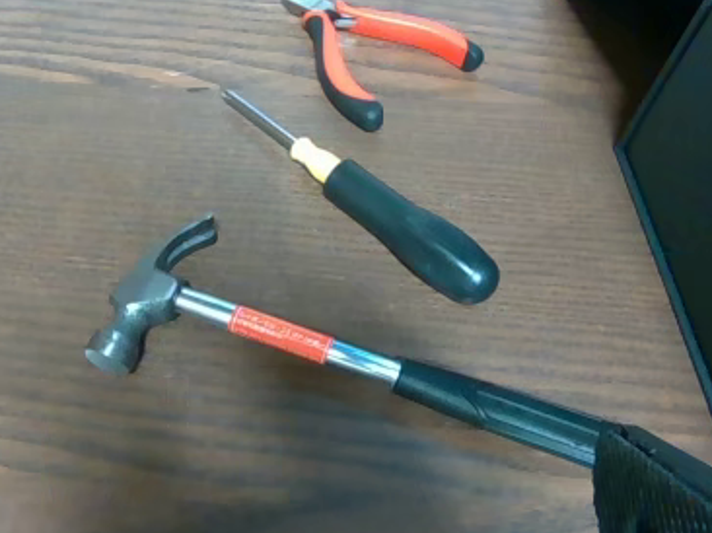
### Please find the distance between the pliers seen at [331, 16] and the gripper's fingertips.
It measures 27.0 cm.

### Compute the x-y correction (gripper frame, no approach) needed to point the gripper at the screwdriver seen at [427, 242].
Shift 4.9 cm right and 3.2 cm down.

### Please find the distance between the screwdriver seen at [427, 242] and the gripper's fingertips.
It measures 14.8 cm.

